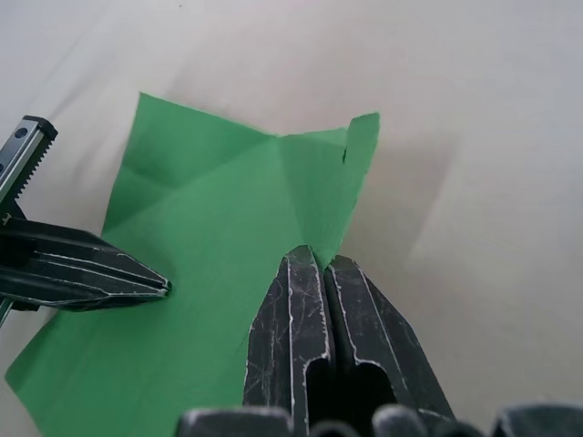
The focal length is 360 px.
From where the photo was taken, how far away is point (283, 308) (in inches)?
2.61

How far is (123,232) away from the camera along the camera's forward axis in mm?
169

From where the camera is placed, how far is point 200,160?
15.5 cm

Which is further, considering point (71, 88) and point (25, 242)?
point (71, 88)

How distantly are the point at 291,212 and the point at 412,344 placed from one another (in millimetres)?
63

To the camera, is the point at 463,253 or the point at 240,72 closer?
the point at 463,253

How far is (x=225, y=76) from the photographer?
179mm

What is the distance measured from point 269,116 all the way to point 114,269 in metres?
0.087

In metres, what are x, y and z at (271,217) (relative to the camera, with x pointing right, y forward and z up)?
(-0.007, 0.122, -0.001)

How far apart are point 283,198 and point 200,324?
0.055 metres

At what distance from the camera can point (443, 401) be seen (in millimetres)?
55

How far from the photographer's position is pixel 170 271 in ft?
0.478

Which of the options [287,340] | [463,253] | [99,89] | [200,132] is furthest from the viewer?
[99,89]

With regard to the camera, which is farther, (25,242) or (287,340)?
(25,242)

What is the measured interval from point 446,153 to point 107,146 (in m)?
0.180

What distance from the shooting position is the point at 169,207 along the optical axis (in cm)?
15.7

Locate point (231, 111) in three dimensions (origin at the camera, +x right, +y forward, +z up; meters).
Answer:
(-0.027, 0.162, 0.047)

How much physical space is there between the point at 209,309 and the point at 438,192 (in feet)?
0.292

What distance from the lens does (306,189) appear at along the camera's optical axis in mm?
116

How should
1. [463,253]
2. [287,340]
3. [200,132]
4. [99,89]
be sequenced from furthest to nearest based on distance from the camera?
[99,89]
[200,132]
[463,253]
[287,340]

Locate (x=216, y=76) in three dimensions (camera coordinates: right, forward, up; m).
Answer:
(-0.039, 0.183, 0.072)

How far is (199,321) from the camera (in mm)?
130
